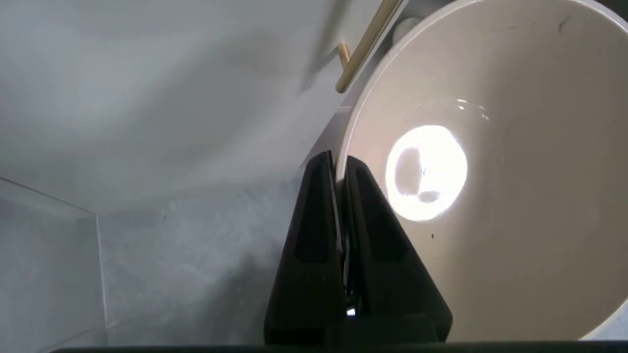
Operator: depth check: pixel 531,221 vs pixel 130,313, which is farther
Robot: Pixel 130,313.
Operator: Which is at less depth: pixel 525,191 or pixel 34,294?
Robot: Pixel 525,191.
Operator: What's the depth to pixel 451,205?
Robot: 19 centimeters.
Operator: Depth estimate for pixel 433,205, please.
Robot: 19 centimeters.
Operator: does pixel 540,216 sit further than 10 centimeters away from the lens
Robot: Yep.
